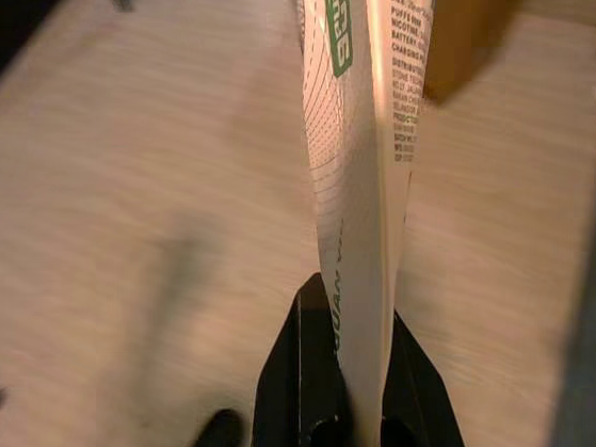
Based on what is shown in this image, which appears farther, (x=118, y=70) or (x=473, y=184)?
(x=118, y=70)

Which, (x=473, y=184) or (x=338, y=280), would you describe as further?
(x=473, y=184)

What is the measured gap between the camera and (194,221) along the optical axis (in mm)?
815

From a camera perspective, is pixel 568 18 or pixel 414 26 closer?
pixel 414 26

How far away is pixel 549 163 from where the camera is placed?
79.7cm

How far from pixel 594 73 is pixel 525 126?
0.618 ft

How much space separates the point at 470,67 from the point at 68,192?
0.80m

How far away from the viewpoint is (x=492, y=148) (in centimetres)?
81.3

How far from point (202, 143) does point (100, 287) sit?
0.33 m

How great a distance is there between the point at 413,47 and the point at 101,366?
2.759 ft

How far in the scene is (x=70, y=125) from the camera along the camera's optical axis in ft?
3.02

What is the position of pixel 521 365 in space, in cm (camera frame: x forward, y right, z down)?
(64.4, 33.7, 21.3)

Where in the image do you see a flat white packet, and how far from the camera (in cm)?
[363, 139], 6.3 cm

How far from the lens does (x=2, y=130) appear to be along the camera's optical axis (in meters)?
0.94

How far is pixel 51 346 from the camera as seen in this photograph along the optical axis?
0.79 metres

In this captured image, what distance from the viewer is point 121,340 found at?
77.6 centimetres

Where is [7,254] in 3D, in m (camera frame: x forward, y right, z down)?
(0.847, -0.565, 0.060)

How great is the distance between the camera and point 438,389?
6.9 cm
